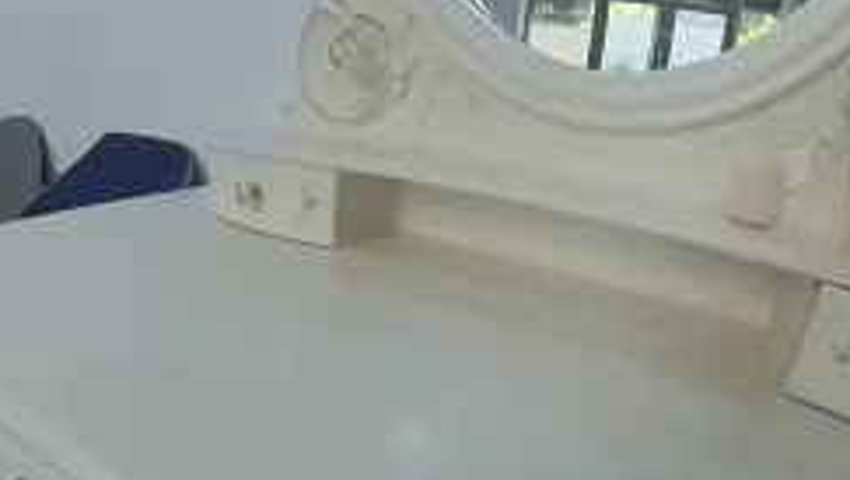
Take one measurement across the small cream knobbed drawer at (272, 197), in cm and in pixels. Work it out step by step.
Actual size ~ 18.6 cm
Opposite edges: (210, 188), (389, 216)
Apparent size = sqrt((389 - 210)**2 + (216 - 188)**2) = 181 px
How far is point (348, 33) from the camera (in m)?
0.518
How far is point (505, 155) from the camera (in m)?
0.491
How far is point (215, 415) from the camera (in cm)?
24.1
